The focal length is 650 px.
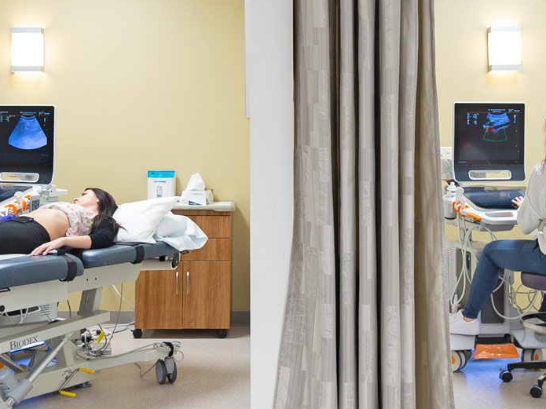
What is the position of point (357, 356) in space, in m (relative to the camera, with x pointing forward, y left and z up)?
(1.37, -0.18, -0.33)

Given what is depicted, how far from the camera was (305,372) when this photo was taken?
1.38 m

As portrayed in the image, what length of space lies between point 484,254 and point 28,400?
7.30 feet

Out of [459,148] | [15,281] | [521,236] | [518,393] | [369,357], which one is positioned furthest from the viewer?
[521,236]

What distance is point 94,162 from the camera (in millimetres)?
4665

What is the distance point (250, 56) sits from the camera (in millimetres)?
1474

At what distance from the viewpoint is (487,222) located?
3065mm

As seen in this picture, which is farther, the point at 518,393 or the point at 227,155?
the point at 227,155

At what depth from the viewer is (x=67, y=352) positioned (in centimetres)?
296

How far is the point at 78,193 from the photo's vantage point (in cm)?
465

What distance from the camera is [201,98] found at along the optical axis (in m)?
4.65

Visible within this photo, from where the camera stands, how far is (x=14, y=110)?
12.9ft

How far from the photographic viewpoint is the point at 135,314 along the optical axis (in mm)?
4238

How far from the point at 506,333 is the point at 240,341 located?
1.62 m

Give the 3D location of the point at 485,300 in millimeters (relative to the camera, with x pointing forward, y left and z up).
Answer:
(3201, -1068, -481)

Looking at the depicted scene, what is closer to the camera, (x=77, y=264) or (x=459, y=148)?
(x=77, y=264)

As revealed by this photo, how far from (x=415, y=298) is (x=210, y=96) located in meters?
3.42

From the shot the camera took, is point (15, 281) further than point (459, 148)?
No

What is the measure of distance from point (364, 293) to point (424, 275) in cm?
18

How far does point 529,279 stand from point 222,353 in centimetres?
178

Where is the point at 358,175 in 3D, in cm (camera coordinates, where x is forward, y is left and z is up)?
(138, -18, 6)

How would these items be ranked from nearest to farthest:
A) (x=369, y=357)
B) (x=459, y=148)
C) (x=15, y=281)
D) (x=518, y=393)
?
(x=369, y=357), (x=15, y=281), (x=518, y=393), (x=459, y=148)

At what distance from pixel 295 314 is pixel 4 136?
309cm
